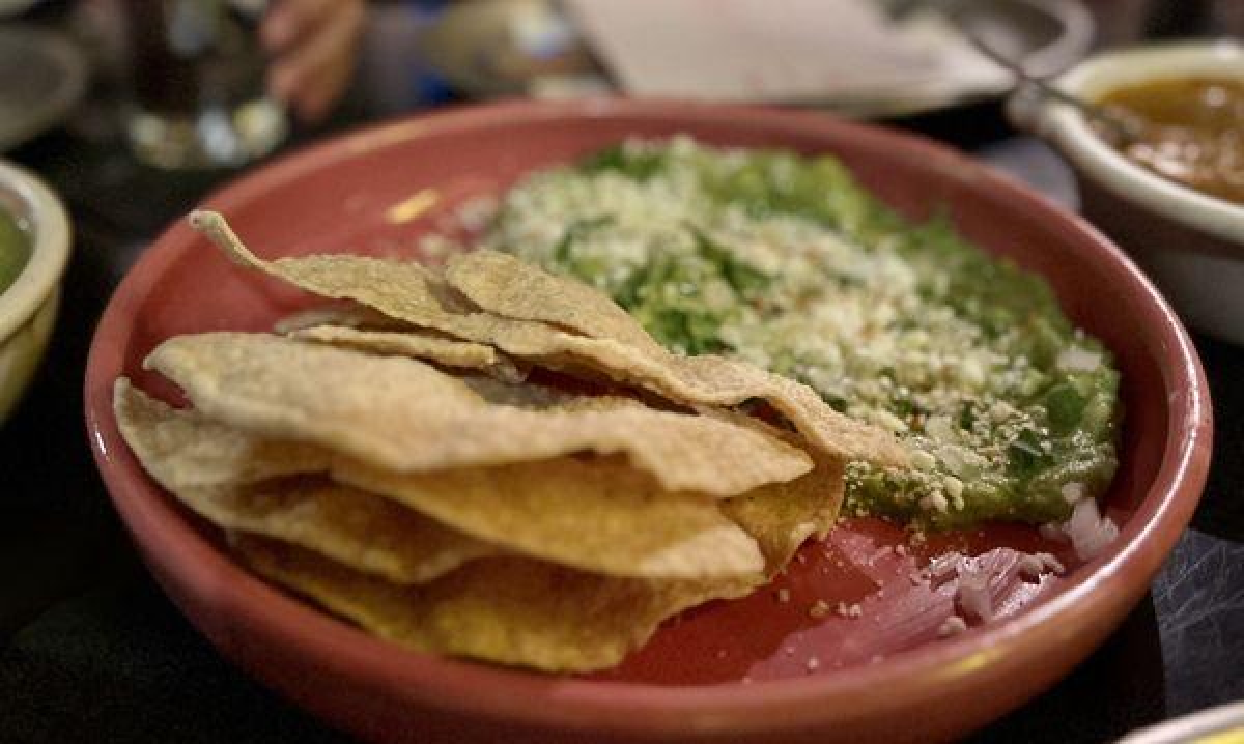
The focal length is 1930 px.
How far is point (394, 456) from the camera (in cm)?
28.1
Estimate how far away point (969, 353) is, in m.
0.379
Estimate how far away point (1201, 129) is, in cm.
44.3
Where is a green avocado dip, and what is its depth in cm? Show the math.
Position in the image: (838, 318)
Endpoints: (533, 175), (1112, 461)
Span in the image = √((1112 - 533)² + (461 - 175)²) = 646 px
Actual span ≈ 13.2 cm
Distance = focal length × actual span / span in the image = 1930 × 13.2 / 646 = 39.4 cm
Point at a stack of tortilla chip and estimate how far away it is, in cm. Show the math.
Position in the image: (488, 454)
Endpoints: (121, 405), (836, 510)
Span in the image = √((836 - 121)² + (510 - 405)²) = 723 px
Actual span ≈ 11.3 cm
Distance = focal length × actual span / span in the image = 1930 × 11.3 / 723 = 30.2 cm
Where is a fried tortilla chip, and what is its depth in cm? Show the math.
Position in the image: (552, 342)
Endpoints: (191, 218), (907, 454)
Span in the image = √((907 - 191)² + (454 - 218)²) = 754 px
Actual span ≈ 13.0 cm
Distance = focal length × actual span / span in the image = 1930 × 13.0 / 754 = 33.3 cm
